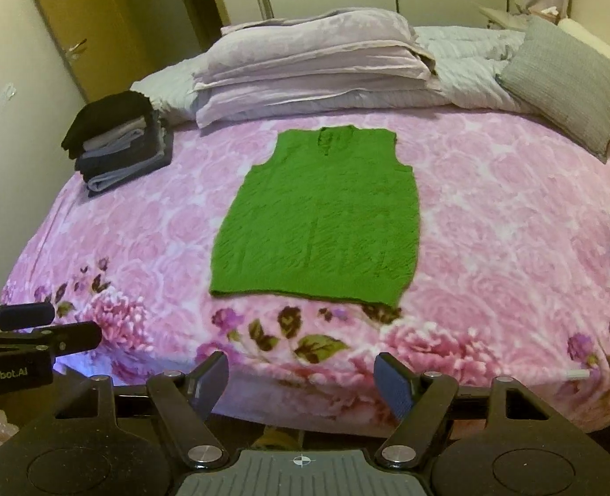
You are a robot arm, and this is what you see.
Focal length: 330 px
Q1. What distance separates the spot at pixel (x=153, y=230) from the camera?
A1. About 739 millimeters.

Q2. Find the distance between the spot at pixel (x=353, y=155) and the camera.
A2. I'd estimate 773 millimeters.

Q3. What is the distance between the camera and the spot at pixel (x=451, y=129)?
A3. It's about 800 millimeters away.

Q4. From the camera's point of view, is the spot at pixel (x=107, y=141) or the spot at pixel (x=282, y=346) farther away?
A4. The spot at pixel (x=107, y=141) is the farther one.

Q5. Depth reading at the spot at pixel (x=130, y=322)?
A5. About 564 millimeters from the camera.

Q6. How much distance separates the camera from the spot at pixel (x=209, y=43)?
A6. That's 3257 millimeters.

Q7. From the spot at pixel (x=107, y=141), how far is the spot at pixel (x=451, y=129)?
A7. I get 982 millimeters.

